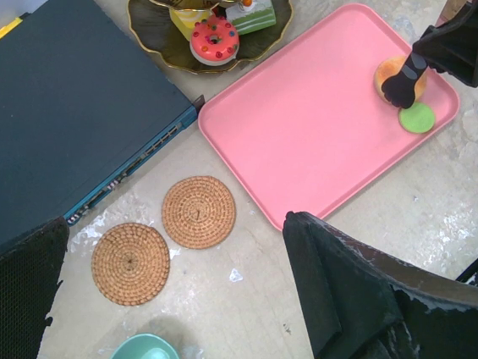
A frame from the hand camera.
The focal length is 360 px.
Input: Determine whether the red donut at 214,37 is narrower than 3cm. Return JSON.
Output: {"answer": false}
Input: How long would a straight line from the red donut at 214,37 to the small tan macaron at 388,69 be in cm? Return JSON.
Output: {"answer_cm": 23.7}
